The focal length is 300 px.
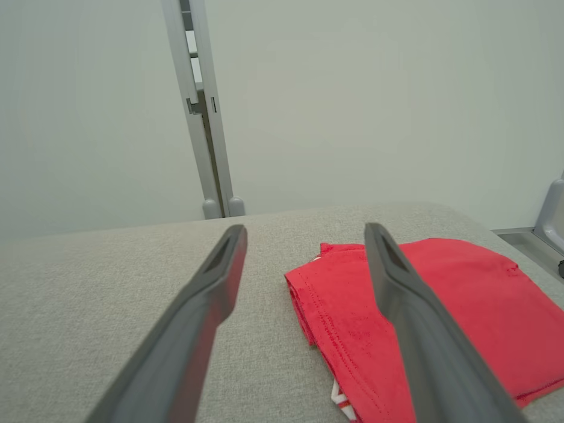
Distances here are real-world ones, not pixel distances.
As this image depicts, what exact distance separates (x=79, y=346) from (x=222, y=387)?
13.7cm

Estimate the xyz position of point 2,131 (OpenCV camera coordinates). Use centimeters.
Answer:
(-67.3, -19.3, 71.9)

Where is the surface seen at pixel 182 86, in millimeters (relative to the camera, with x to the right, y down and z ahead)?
(-230, -291, 702)

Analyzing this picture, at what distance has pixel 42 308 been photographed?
0.999 feet

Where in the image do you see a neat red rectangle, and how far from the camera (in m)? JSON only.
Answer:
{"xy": [500, 314], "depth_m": 0.235}

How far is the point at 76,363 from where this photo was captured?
0.807 feet

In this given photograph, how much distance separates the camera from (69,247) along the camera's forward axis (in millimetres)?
417

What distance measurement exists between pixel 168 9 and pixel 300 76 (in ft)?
1.037

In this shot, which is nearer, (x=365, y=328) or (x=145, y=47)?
(x=365, y=328)

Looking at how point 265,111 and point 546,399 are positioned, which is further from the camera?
point 265,111

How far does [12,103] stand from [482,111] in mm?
1148

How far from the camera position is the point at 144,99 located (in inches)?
27.85

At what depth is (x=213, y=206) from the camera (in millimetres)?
839

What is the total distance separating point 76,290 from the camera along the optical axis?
0.325 meters

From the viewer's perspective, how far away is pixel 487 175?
0.824 m

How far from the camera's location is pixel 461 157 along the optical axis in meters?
0.798

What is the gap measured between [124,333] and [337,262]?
206mm

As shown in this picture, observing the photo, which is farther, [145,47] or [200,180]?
[200,180]
